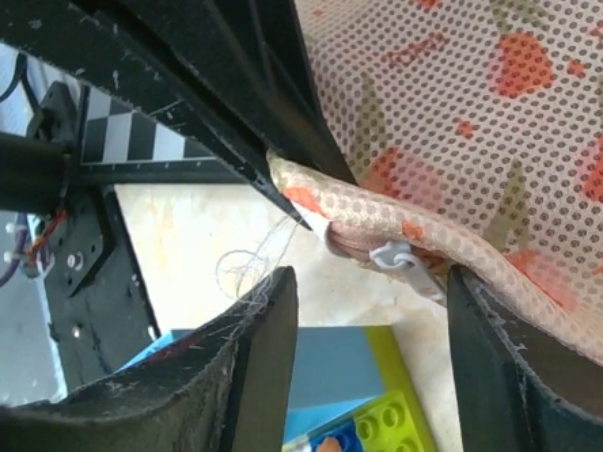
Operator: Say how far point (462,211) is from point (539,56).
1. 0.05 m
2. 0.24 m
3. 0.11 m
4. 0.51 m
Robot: 1. 0.05 m
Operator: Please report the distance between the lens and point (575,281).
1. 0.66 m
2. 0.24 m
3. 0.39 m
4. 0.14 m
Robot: 4. 0.14 m
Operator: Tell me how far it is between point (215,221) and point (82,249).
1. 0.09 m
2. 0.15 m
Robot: 2. 0.15 m
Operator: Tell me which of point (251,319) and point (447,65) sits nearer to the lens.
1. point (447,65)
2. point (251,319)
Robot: 2. point (251,319)
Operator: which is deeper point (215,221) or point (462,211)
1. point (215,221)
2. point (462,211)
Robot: 1. point (215,221)
